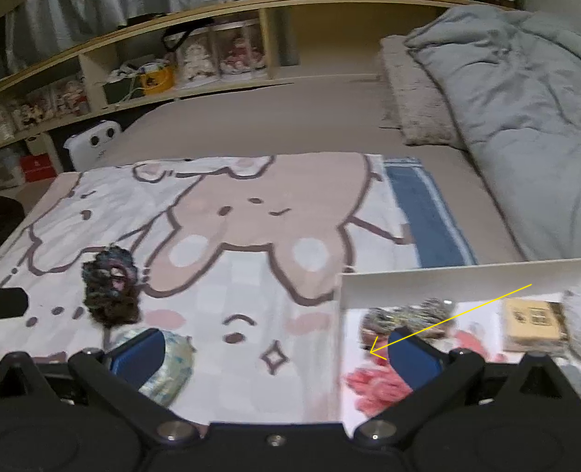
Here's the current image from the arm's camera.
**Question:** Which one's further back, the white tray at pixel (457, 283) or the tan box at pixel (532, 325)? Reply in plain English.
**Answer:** Between the white tray at pixel (457, 283) and the tan box at pixel (532, 325), the more distant from the lens is the white tray.

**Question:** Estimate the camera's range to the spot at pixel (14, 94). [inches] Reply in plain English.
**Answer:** The distance between the lens and the spot at pixel (14, 94) is 46.5 inches.

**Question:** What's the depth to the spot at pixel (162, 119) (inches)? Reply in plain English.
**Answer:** The distance between the camera and the spot at pixel (162, 119) comes out to 37.4 inches.

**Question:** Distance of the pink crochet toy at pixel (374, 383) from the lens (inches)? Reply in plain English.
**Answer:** The camera depth at the pink crochet toy at pixel (374, 383) is 10.1 inches.

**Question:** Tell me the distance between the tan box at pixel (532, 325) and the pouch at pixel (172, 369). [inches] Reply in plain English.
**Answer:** The actual distance between the tan box at pixel (532, 325) and the pouch at pixel (172, 369) is close to 13.9 inches.

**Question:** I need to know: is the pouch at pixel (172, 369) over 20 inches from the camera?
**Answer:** No.

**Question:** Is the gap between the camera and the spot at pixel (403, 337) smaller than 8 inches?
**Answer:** Yes.

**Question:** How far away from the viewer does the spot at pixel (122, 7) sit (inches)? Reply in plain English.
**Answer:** From the lens, the spot at pixel (122, 7) is about 44.9 inches away.

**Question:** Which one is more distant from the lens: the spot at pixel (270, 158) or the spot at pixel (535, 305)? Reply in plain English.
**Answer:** In this photo, of the spot at pixel (270, 158) and the spot at pixel (535, 305), the more distant one is the spot at pixel (270, 158).

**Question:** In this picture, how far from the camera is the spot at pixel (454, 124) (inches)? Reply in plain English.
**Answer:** The z-distance from the camera to the spot at pixel (454, 124) is 26.5 inches.

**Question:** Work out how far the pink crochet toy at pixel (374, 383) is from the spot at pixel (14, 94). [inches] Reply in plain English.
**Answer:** The real-world distance between the pink crochet toy at pixel (374, 383) and the spot at pixel (14, 94) is approximately 74.1 inches.

